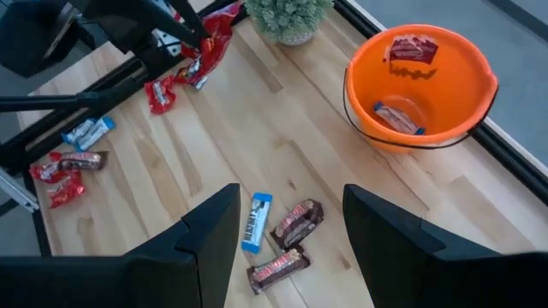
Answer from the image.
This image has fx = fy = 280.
nearest to cam (point <359, 285>|point <107, 207>):
point <359, 285>
point <490, 82> z distance from camera (centimeters):
31.4
more distant: point <443, 13> or point <163, 105>:
point <443, 13>
lens-to-point <95, 162> distance (centimeters):
54.5
